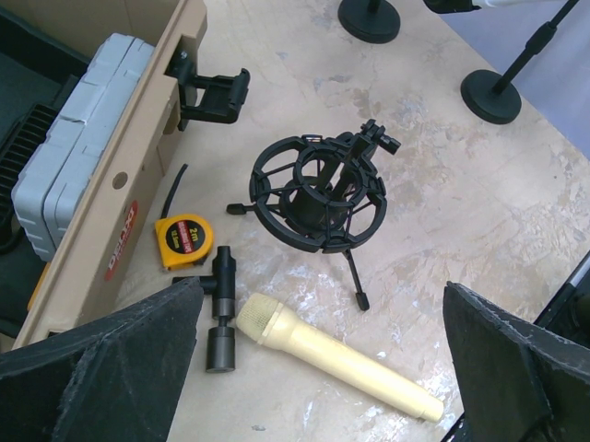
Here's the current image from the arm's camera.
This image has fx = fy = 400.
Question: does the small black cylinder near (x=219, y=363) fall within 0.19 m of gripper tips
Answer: no

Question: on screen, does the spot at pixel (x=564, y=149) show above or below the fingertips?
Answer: above

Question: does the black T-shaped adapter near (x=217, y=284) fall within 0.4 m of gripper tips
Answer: yes

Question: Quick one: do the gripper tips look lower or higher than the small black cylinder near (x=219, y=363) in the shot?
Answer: higher

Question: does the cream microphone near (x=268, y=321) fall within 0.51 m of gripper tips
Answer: yes

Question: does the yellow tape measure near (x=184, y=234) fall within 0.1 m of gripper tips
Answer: no

